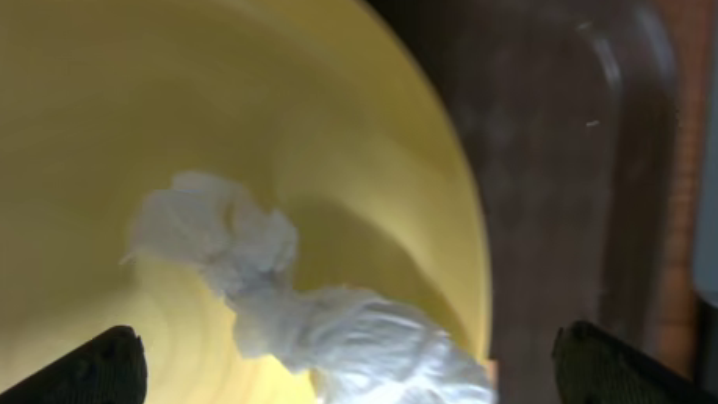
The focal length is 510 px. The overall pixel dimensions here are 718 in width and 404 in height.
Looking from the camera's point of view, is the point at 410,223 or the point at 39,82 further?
the point at 410,223

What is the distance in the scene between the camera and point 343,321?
0.12 m

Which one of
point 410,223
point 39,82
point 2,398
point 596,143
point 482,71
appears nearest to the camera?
point 2,398

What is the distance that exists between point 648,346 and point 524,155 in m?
0.10

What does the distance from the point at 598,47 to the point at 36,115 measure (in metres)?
0.17

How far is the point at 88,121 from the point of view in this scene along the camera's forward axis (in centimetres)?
10.5

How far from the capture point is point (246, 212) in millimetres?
115

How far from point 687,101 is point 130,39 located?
21.6cm

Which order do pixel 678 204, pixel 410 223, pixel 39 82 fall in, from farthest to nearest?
pixel 678 204
pixel 410 223
pixel 39 82

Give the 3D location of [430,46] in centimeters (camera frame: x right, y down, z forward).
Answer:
(2.0, -4.4, 14.3)

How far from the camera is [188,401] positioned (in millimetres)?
122

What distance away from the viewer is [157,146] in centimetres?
11.2

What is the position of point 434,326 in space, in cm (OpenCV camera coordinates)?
(1.8, 3.0, 12.4)

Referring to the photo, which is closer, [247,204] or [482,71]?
[247,204]

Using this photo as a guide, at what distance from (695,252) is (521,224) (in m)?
0.11

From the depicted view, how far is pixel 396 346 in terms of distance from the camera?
0.388 ft

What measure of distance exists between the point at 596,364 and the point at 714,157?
181mm

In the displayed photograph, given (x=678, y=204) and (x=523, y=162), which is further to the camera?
(x=678, y=204)

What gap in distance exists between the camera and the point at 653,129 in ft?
0.61

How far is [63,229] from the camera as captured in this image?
10.6cm

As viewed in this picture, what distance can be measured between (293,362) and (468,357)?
0.04 m

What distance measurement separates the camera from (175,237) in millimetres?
111

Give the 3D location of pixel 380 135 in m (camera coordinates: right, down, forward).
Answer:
(0.005, -0.017, 0.127)
